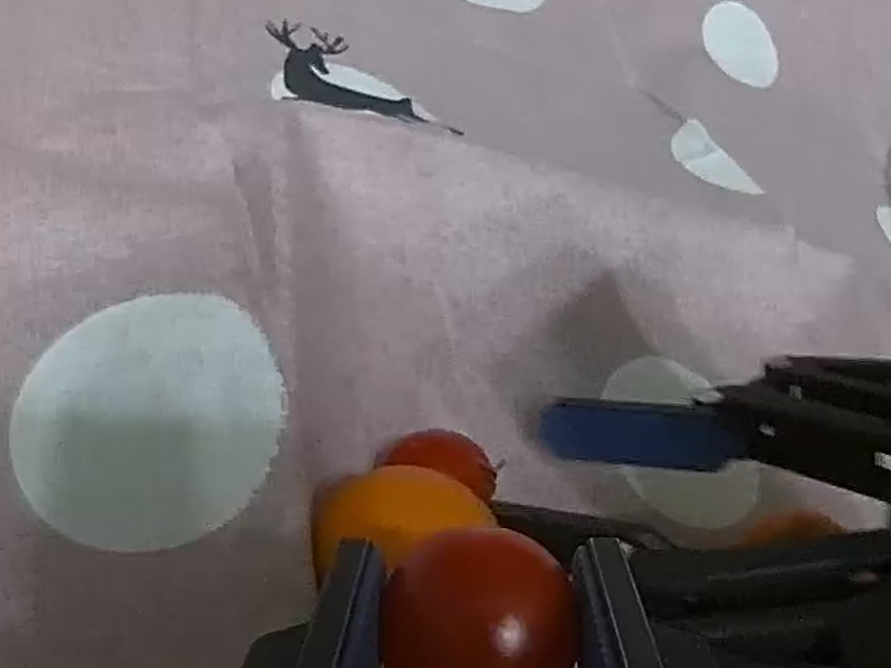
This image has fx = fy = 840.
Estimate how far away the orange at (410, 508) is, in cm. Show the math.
Actual size ≈ 3.6 cm
Edge pixels: (311, 545), (467, 488)
Size in the image = sqrt((467 - 311)^2 + (545 - 488)^2) = 166 px
Distance from the camera = focal length * actual size / size in the image = 840 * 3.6 / 166 = 18.2 cm
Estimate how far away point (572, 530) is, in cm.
18.2
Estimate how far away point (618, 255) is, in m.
0.315
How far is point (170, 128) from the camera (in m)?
0.250
